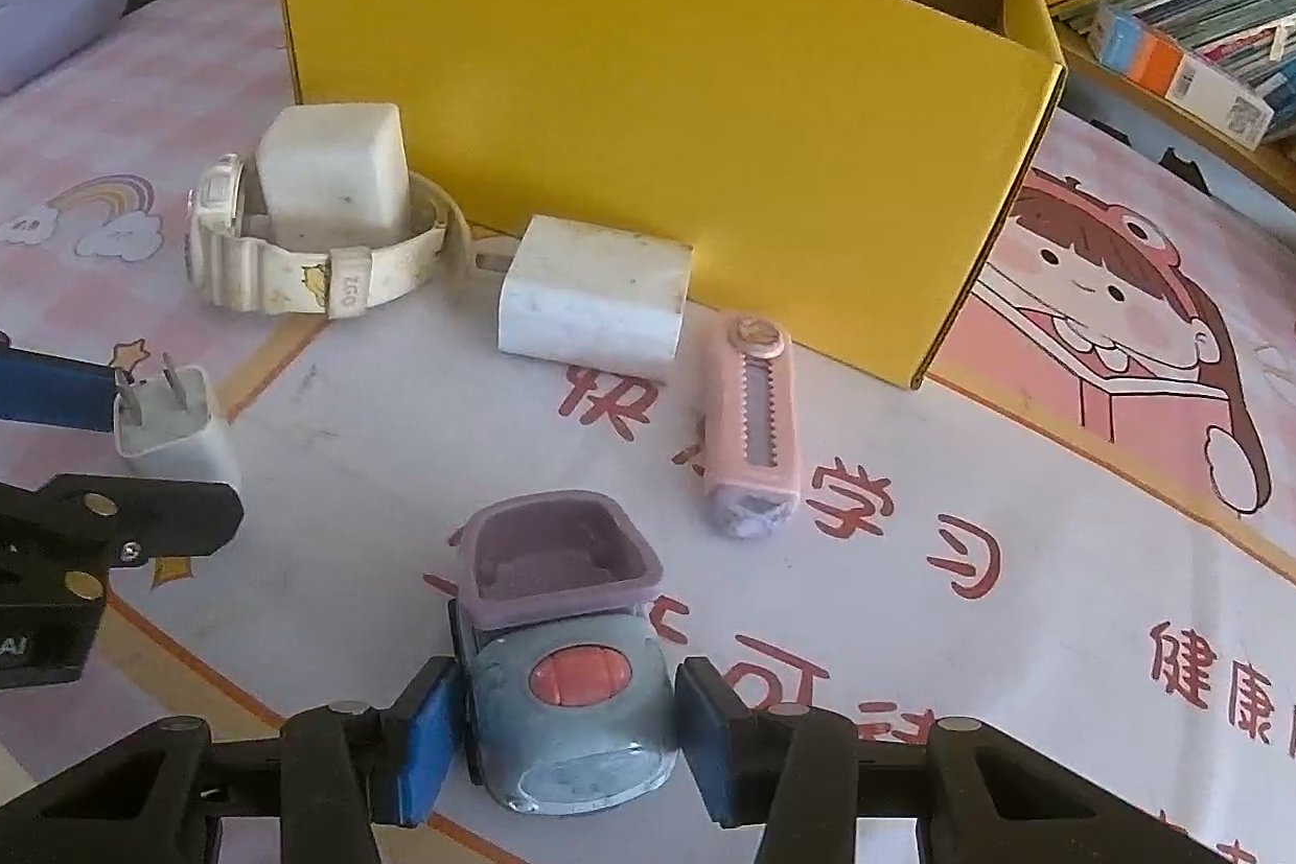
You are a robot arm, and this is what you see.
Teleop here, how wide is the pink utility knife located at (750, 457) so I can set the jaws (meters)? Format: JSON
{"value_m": 0.024}

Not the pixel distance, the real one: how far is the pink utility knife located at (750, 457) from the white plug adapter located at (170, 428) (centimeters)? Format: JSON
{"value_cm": 14.4}

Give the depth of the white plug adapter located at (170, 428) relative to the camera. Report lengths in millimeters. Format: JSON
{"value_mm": 173}

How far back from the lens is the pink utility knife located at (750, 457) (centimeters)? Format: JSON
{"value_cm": 19.4}

